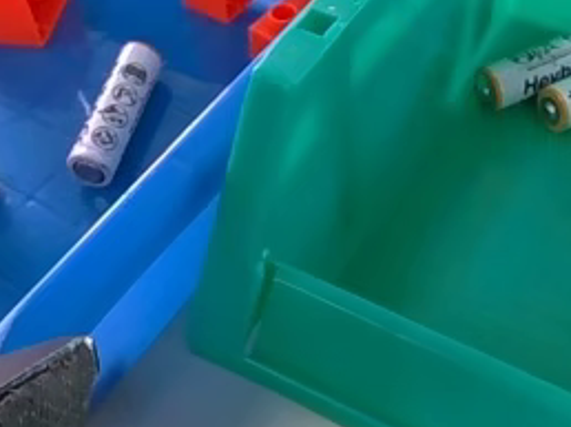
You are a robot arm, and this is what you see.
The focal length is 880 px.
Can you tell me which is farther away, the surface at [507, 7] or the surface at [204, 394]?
The surface at [507, 7]
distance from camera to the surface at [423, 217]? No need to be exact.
10 in
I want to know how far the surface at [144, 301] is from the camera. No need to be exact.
8 in
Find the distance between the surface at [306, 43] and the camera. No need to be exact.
7 in
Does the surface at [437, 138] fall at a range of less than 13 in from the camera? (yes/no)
Yes
